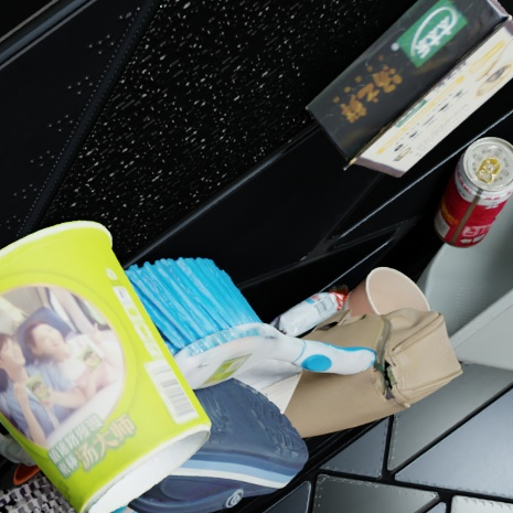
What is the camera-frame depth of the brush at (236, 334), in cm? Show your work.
Opposite edges: (143, 263), (345, 374)
True span across the line of sight ≈ 16.3 cm
Span in the image = √((345 − 143)² + (374 − 263)²) = 230 px
Focal length ≈ 1010 px
Depth = focal length × true span ÷ span in the image = 1010 × 16.3 ÷ 230 = 71.6 cm
